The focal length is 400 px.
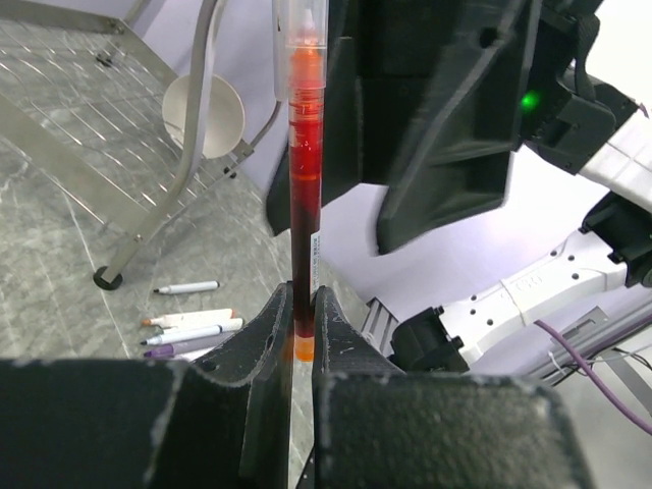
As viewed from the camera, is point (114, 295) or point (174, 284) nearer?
point (114, 295)

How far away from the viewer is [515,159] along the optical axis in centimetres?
67.0

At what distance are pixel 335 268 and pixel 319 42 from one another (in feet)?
2.322

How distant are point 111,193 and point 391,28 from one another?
0.875 feet

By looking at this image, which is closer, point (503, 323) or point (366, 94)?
point (366, 94)

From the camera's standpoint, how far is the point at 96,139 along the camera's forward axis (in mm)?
485

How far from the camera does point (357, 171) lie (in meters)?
0.192

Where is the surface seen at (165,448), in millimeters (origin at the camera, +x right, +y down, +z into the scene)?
(-12, 16, 31)

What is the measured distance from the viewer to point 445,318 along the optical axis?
0.468 meters

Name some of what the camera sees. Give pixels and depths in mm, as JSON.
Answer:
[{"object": "red-orange barrel", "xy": [304, 194], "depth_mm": 118}]

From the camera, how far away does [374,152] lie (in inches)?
7.54

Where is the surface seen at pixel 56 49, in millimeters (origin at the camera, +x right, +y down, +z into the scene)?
(-371, -273, 545)

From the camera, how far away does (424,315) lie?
0.482 m

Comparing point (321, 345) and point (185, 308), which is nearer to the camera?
point (321, 345)

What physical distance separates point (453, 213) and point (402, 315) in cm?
67.4

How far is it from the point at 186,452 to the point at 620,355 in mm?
849

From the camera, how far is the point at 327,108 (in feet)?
0.515

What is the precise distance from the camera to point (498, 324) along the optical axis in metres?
0.441
